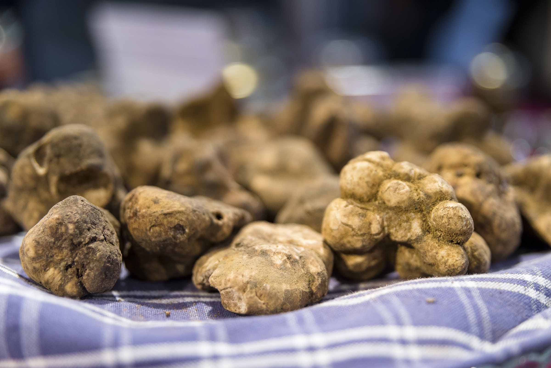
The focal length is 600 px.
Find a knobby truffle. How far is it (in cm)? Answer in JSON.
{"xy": [397, 218], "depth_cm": 25.9}
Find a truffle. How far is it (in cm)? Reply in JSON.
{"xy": [268, 269], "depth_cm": 24.4}
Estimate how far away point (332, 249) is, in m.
0.273
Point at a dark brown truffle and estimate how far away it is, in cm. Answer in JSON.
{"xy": [63, 174], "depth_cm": 27.3}
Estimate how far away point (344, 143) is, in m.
0.381
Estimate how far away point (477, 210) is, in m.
0.276
